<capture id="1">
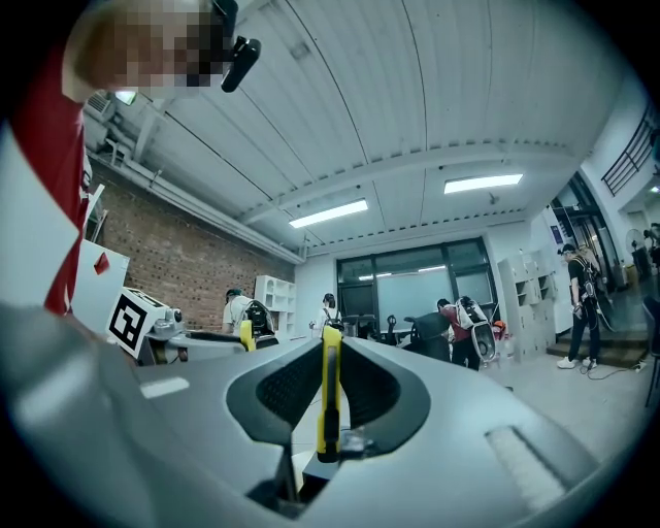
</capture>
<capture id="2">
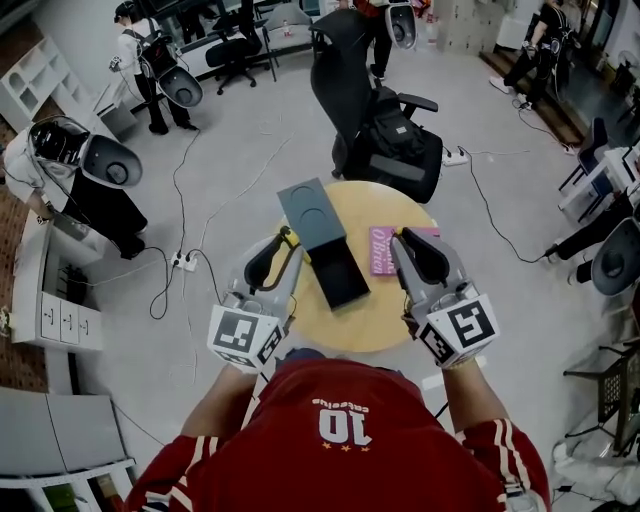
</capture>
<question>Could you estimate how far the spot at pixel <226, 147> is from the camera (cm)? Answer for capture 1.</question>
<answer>132</answer>
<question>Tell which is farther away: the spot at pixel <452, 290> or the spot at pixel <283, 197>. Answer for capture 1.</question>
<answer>spot at pixel <452, 290></answer>
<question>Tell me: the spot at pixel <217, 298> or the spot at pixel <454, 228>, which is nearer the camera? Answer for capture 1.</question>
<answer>spot at pixel <217, 298></answer>
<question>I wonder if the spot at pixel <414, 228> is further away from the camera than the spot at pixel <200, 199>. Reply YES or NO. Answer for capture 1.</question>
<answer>YES</answer>
